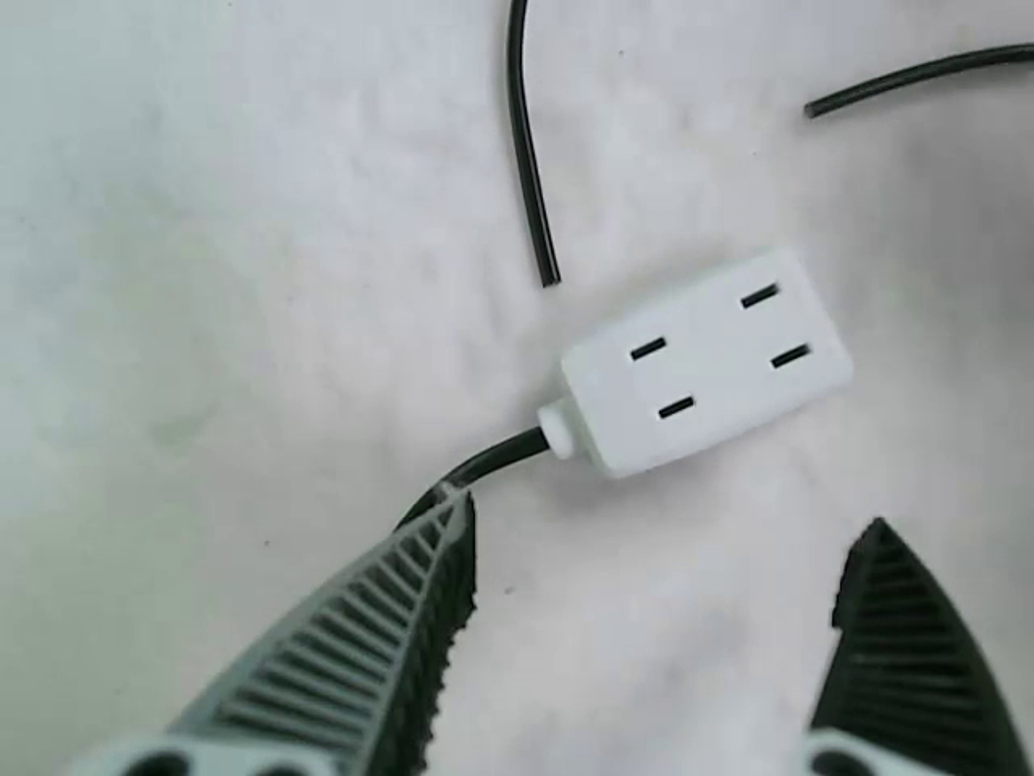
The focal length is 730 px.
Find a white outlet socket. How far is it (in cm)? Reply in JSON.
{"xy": [708, 361], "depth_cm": 13.1}
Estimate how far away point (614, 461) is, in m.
0.132
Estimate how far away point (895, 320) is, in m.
0.141
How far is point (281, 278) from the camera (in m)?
0.165
